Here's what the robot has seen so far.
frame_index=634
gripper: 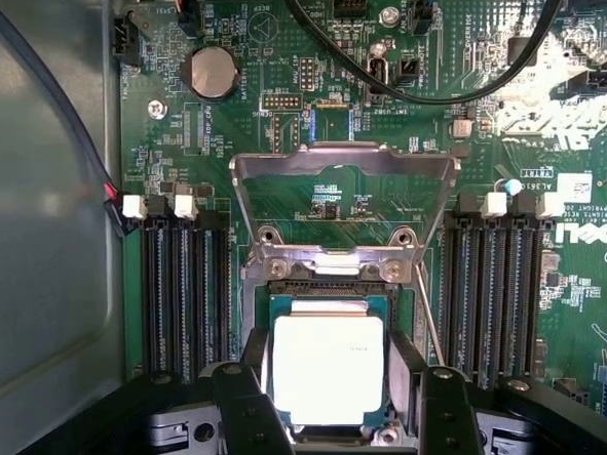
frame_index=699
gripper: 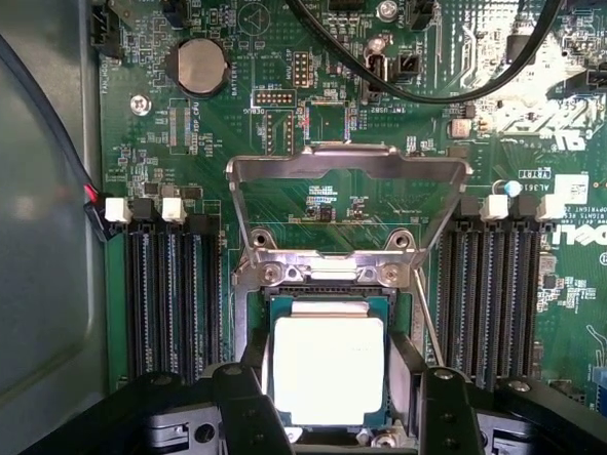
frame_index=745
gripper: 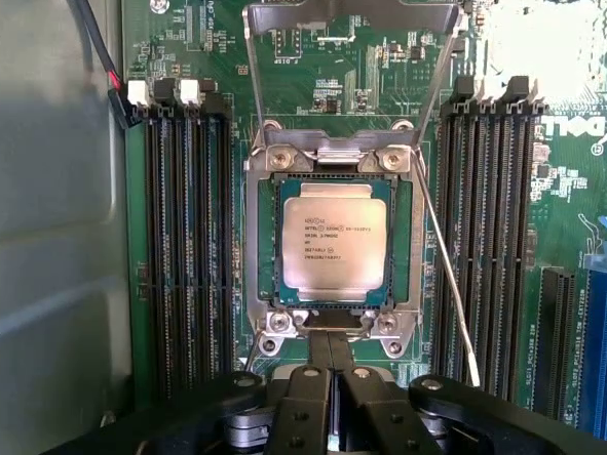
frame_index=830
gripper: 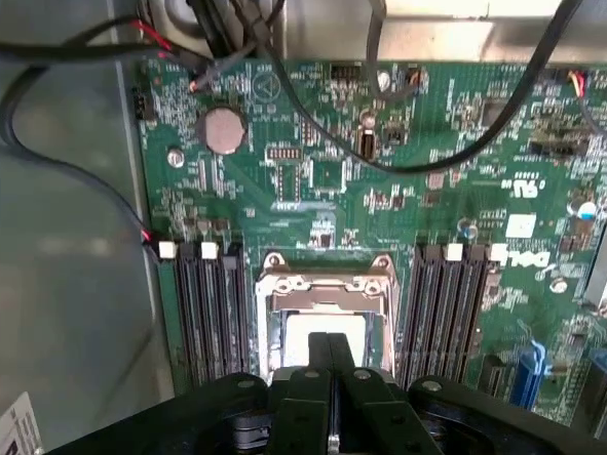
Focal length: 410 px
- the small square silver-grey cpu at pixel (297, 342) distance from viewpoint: 22 cm
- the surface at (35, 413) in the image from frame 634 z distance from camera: 12 cm
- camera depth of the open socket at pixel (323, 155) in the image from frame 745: 17 cm
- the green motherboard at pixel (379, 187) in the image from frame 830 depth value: 20 cm
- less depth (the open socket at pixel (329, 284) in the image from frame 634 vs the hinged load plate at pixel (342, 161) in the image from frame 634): The hinged load plate
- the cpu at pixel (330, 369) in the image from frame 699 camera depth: 16 cm
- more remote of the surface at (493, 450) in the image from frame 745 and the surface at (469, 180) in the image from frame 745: The surface at (469, 180) in the image from frame 745
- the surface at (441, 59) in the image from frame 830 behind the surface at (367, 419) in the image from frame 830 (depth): 10 cm
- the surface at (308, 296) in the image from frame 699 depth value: 16 cm
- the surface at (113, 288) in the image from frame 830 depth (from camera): 17 cm
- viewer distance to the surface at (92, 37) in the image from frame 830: 12 cm
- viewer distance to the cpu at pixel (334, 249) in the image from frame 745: 17 cm
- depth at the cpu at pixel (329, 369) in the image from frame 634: 14 cm
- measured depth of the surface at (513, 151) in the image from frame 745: 17 cm
